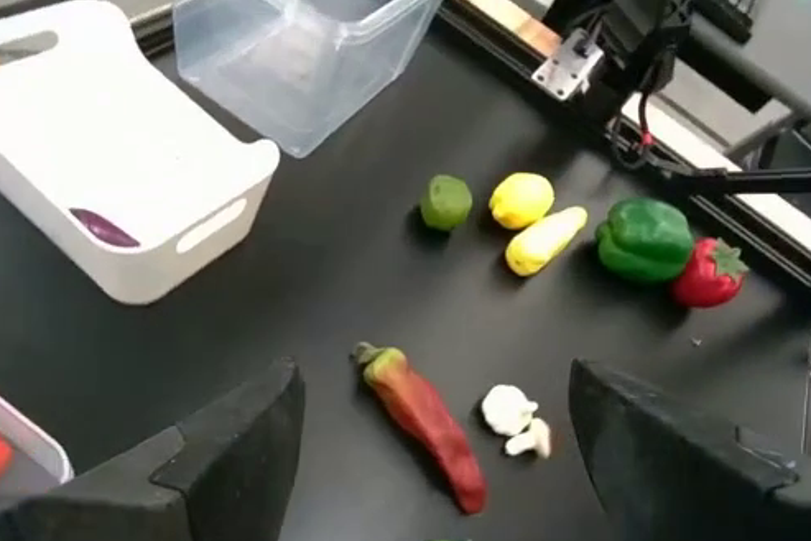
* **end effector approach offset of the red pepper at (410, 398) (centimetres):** 22
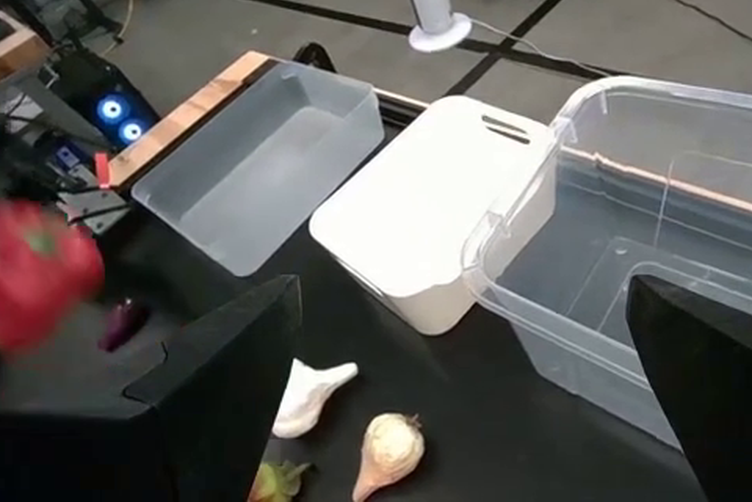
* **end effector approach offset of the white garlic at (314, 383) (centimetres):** 23
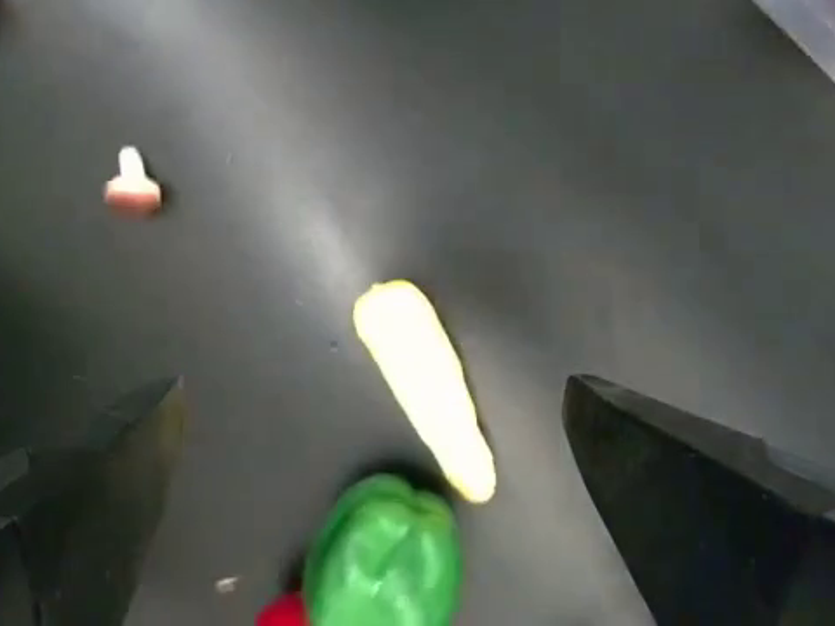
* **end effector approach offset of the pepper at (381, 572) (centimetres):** 11
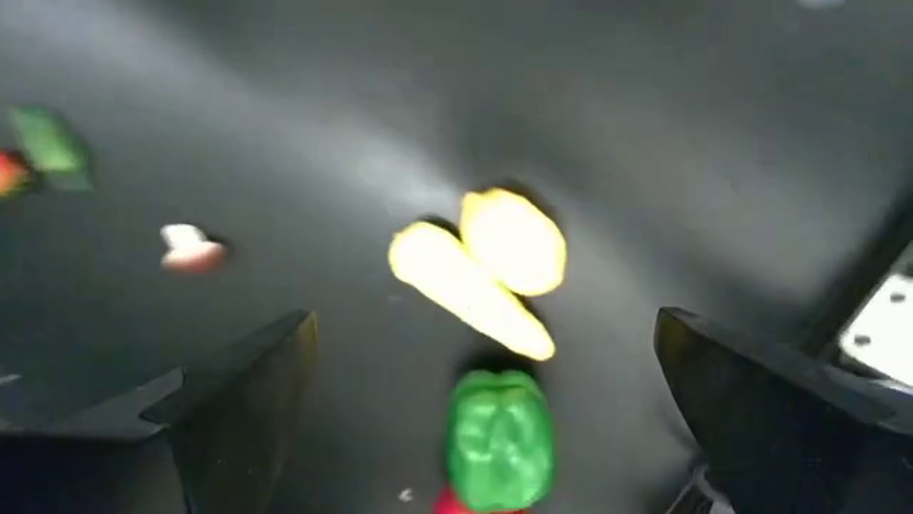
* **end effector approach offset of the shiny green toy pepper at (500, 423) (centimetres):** 14
